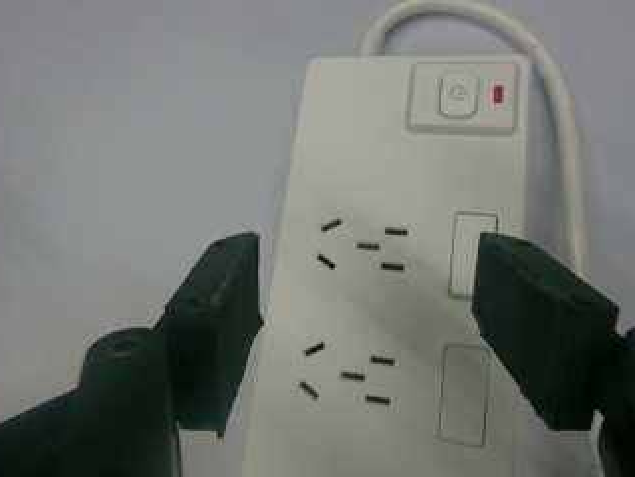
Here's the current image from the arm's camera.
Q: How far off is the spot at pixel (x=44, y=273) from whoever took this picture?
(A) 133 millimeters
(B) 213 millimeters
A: B
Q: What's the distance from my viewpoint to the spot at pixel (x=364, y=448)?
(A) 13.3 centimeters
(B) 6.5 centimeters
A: A
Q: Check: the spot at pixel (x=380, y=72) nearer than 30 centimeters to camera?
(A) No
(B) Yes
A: B
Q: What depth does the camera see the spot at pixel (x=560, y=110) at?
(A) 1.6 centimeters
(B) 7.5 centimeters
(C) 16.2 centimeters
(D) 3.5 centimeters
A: C
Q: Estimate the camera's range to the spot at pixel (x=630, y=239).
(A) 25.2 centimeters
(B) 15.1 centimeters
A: B
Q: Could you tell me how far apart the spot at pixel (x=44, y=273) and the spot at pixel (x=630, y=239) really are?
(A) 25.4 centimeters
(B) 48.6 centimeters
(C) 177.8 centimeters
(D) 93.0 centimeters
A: A
